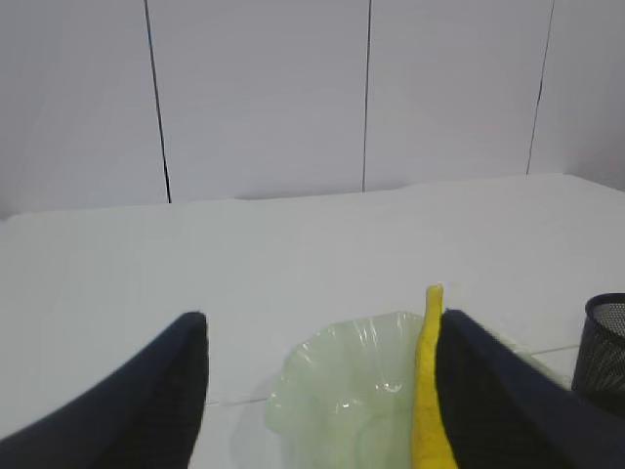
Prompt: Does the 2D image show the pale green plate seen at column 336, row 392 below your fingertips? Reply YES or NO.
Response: YES

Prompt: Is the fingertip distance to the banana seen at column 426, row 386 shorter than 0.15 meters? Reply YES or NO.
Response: NO

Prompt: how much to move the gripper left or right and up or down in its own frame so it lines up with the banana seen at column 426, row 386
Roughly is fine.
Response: 8 centimeters to the right / 18 centimeters down

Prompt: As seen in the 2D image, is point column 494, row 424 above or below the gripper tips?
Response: below

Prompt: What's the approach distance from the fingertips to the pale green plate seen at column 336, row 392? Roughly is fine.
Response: approx. 21 centimeters

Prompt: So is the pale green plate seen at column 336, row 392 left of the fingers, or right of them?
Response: right

